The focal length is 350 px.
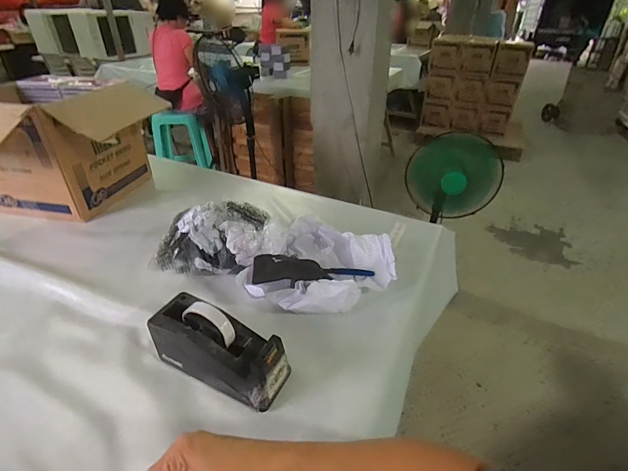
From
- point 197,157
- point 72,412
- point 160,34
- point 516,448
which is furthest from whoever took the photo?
point 197,157

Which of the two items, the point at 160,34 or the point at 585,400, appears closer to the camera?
the point at 585,400

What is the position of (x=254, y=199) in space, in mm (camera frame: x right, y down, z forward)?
(-172, -105, 995)

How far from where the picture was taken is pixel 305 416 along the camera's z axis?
18.98 inches

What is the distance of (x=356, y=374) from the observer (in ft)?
1.738

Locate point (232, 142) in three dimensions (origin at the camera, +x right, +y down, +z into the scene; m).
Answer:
(-0.587, -0.666, 2.484)

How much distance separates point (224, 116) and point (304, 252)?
1.882 m

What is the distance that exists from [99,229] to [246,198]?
37.5 centimetres

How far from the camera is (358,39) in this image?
1232 millimetres

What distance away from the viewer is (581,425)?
1.200 m

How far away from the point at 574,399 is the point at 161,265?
1.526 meters

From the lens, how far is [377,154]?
1.702 m

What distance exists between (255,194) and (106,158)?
396 mm

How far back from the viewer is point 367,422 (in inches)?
18.50

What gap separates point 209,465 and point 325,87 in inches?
53.21

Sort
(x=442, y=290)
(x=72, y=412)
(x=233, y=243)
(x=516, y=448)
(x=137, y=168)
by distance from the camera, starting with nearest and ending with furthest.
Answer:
(x=72, y=412), (x=233, y=243), (x=442, y=290), (x=137, y=168), (x=516, y=448)

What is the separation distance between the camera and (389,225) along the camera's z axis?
88.3 cm

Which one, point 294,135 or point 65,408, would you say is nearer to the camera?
point 65,408

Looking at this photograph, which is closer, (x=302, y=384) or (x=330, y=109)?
(x=302, y=384)

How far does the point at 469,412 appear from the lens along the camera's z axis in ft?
4.247

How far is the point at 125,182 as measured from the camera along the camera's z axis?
994 millimetres

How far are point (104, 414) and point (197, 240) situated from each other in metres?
0.308

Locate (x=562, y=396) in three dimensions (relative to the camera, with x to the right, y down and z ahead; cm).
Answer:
(92.5, 60.1, 129.4)
